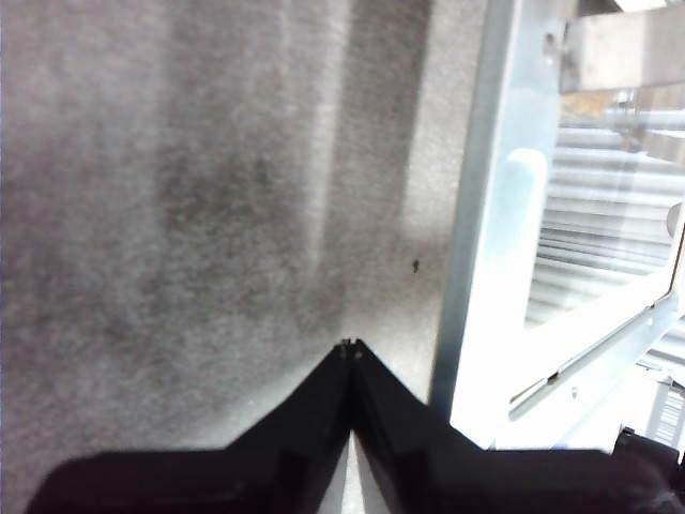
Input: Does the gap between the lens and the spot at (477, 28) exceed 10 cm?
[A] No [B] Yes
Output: B
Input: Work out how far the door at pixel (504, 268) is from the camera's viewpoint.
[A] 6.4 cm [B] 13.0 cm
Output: B
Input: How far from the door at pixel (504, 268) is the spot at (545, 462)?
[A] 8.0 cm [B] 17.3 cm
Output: A
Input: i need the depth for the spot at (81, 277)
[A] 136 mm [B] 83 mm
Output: B
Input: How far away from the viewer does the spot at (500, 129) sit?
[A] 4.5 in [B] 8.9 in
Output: A
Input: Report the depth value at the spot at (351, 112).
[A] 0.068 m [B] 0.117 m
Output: B
